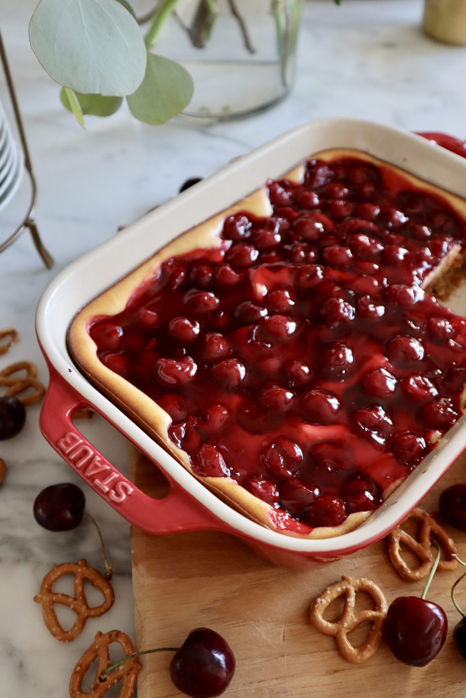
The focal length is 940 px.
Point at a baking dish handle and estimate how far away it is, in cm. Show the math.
Location: (110, 476)
Edges: (42, 406), (219, 529)
Apparent size = sqrt((219 - 42)**2 + (529 - 406)**2) = 216 px
Actual size ~ 9.2 cm
Depth = focal length * actual size / apparent size = 940 * 9.2 / 216 = 40.0 cm
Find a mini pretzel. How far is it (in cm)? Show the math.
Location: (351, 617)
Edges: (341, 577), (362, 661)
Apparent size = sqrt((362 - 341)**2 + (661 - 577)**2) = 87 px
Actual size ~ 3.8 cm
Depth = focal length * actual size / apparent size = 940 * 3.8 / 87 = 41.1 cm
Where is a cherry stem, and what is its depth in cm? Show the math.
Location: (129, 657)
Edges: (100, 673), (178, 647)
Apparent size = sqrt((178 - 100)**2 + (673 - 647)**2) = 82 px
Actual size ~ 3.5 cm
Depth = focal length * actual size / apparent size = 940 * 3.5 / 82 = 40.1 cm
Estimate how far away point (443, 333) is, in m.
0.462
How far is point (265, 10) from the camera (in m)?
0.583
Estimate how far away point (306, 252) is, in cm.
49.6
